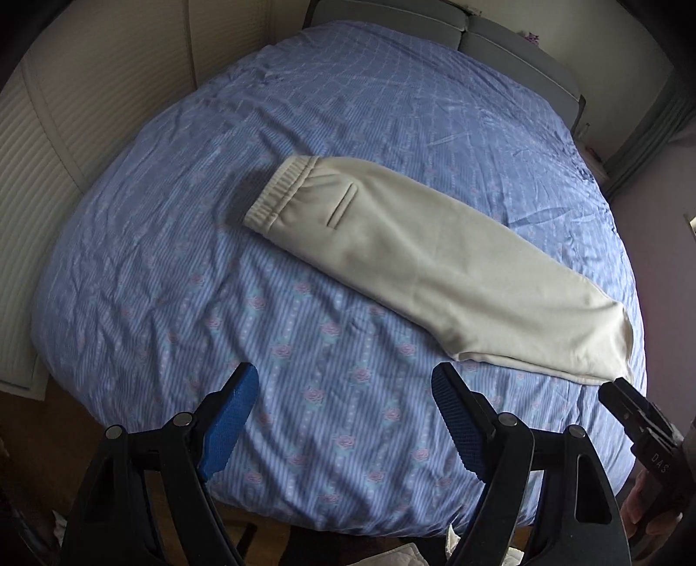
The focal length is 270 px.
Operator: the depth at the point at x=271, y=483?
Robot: Close to 0.258 meters.
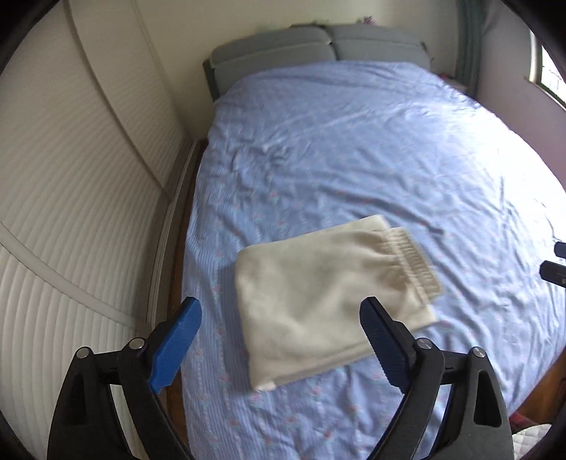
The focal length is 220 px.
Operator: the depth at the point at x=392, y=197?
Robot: Close to 0.435 meters.
